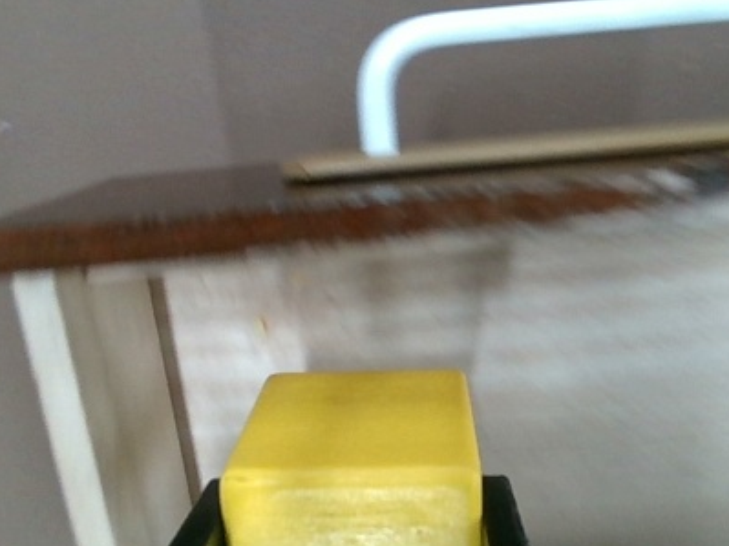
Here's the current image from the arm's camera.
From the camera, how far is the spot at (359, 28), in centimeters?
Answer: About 26.6 centimetres.
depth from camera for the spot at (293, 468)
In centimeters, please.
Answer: About 13.0 centimetres.
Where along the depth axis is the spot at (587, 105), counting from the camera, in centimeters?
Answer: About 27.1 centimetres.
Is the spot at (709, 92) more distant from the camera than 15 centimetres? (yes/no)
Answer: Yes.
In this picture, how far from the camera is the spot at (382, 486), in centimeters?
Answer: About 12.7 centimetres.
